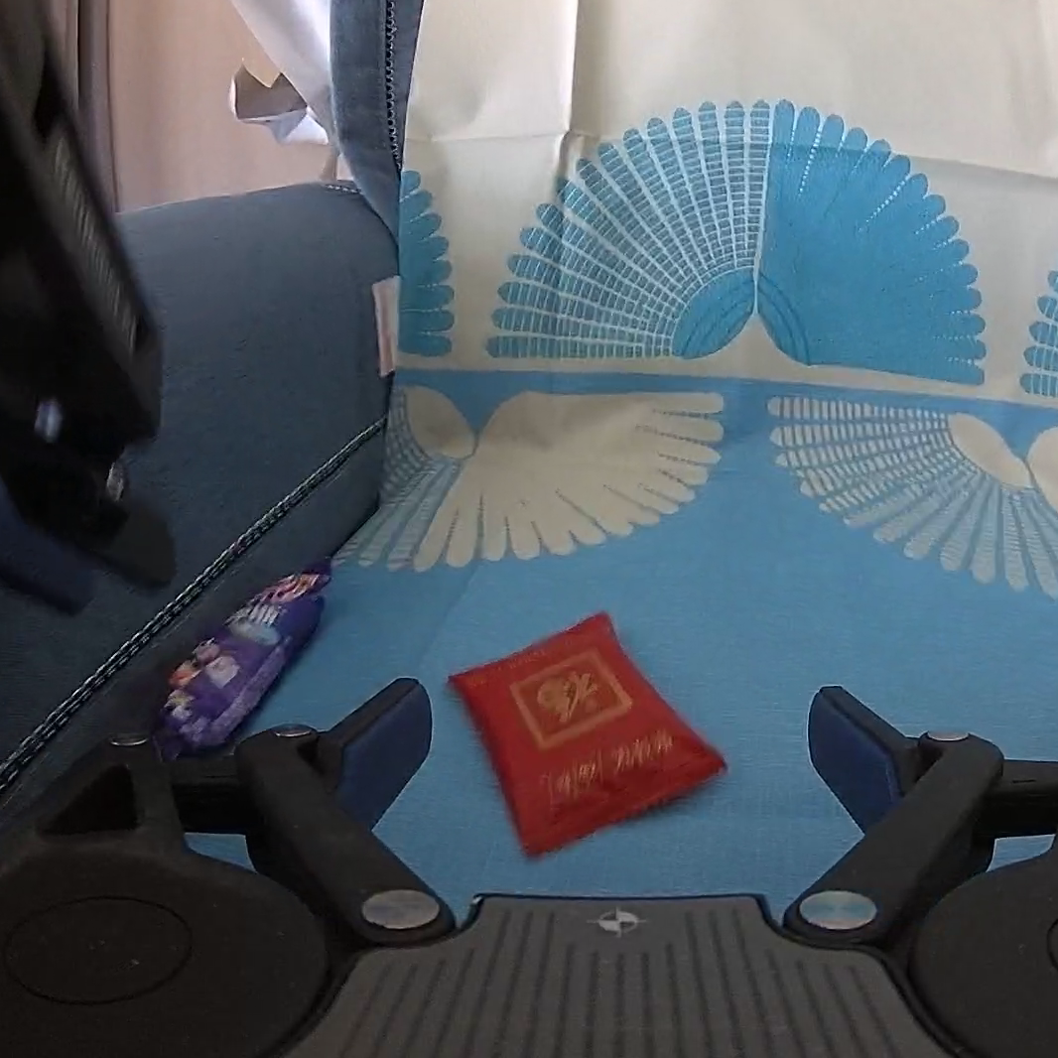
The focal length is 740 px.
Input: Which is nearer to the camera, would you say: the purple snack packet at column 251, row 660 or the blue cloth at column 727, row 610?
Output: the purple snack packet
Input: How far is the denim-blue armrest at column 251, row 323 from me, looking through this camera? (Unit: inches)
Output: 10.3 in
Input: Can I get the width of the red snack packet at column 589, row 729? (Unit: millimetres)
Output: 51 mm
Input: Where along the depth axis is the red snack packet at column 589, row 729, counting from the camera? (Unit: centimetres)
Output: 19.4 cm
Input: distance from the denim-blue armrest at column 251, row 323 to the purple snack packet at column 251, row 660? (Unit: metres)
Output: 0.133 m
